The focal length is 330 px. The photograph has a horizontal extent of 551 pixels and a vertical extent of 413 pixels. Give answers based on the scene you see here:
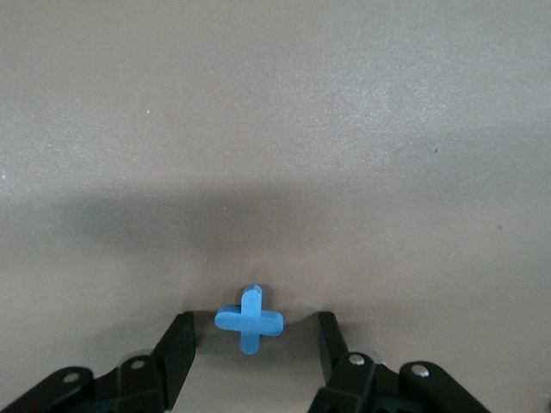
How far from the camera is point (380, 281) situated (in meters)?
0.149

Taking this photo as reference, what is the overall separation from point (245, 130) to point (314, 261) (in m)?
0.065

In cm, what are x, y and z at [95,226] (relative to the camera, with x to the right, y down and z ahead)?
(-8.1, 0.8, 14.7)

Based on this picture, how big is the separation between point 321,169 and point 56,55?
12.0 cm

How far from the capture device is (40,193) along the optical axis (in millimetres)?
146

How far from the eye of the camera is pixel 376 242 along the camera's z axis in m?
0.146

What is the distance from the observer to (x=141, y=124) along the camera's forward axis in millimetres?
141

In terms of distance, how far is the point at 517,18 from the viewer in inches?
5.23

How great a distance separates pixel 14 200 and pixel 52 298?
47 millimetres

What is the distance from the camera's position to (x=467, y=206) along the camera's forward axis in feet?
0.470

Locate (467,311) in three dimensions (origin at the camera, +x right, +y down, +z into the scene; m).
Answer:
(0.086, 0.047, 0.150)

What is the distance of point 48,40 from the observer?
137mm

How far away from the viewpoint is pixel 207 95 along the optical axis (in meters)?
0.139

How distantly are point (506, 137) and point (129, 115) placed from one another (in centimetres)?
16.0

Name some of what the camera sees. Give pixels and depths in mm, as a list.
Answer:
- blue cross-shaped letter (250, 321): 142 mm
